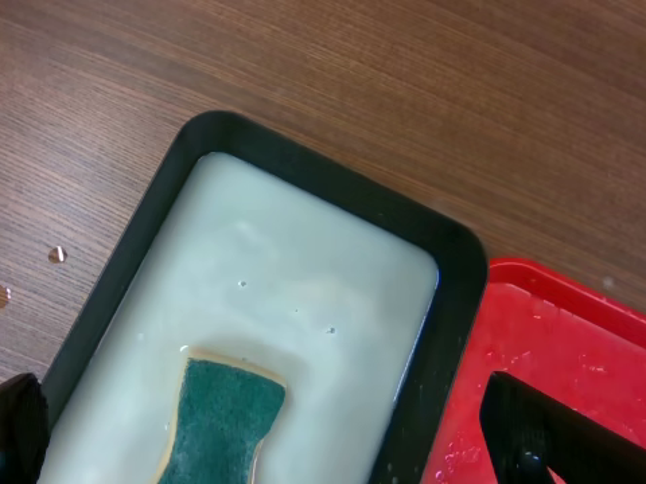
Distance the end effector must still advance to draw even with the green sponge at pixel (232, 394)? Something like 4.4 inches.
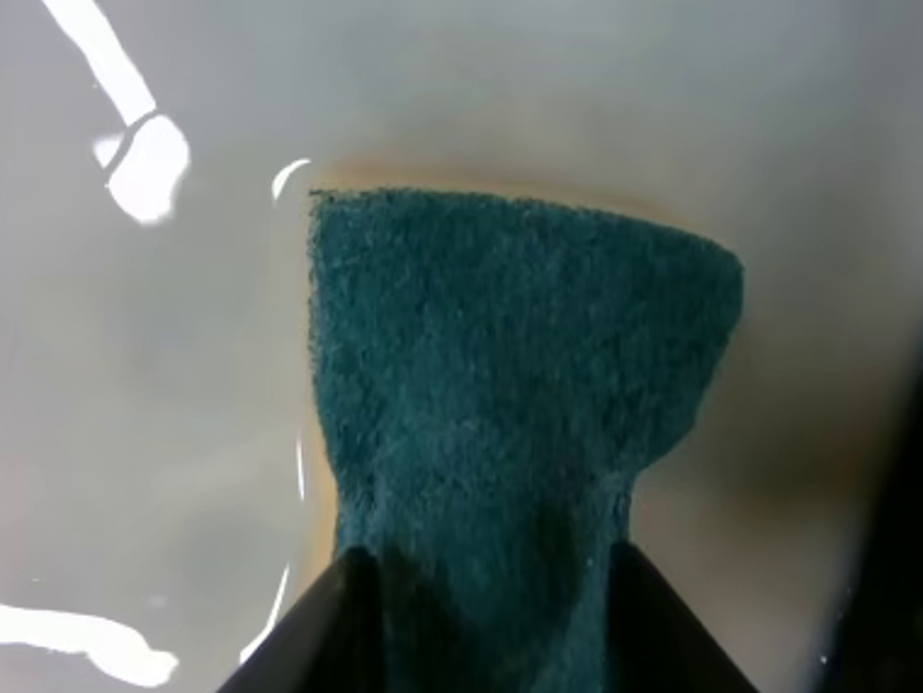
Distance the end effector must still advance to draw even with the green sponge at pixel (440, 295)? Something like 1.0 inches.
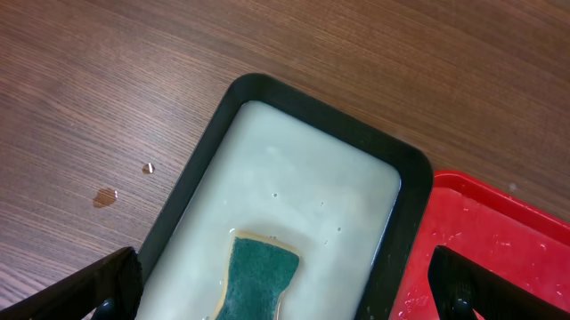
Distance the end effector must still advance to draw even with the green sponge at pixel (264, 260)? Something like 4.4 inches.
